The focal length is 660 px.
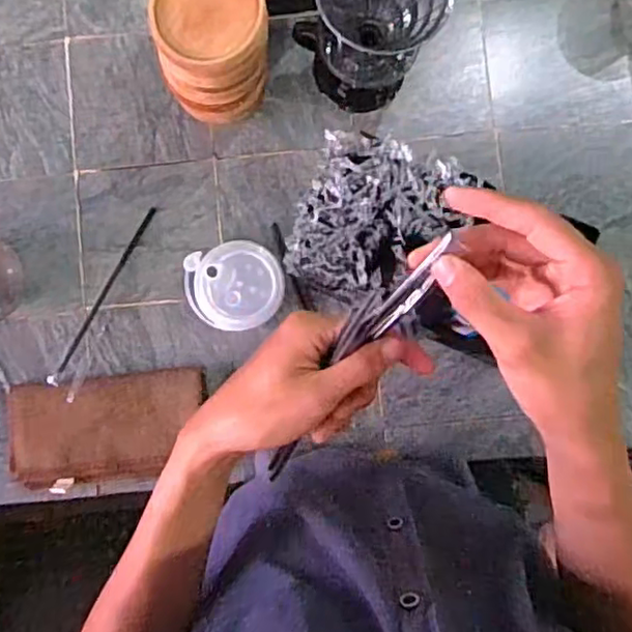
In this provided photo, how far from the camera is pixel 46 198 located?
0.70m

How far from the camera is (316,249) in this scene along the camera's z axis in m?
0.48

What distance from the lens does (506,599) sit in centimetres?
41.7

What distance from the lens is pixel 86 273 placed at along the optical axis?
68.9 cm

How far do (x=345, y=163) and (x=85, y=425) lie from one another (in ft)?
1.25

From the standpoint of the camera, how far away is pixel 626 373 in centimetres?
69.4

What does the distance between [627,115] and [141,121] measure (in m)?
0.52

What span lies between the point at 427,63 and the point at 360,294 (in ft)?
1.20

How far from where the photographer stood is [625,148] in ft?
2.34

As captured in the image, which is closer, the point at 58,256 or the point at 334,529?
the point at 334,529

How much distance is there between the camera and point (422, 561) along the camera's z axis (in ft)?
1.41

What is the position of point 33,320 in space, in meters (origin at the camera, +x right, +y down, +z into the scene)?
(-0.297, 0.005, 0.681)

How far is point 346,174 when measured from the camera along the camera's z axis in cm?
48.0

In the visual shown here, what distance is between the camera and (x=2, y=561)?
5.460 feet

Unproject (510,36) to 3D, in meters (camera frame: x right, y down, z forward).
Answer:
(0.210, -0.302, 0.723)

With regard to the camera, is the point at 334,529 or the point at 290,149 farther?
the point at 290,149

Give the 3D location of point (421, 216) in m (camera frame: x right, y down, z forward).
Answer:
(0.075, -0.072, 0.477)

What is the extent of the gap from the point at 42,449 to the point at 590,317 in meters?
0.53

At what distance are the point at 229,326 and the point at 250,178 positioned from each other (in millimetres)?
164

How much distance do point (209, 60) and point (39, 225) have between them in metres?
0.28

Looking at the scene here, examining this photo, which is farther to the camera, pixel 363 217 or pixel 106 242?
pixel 106 242
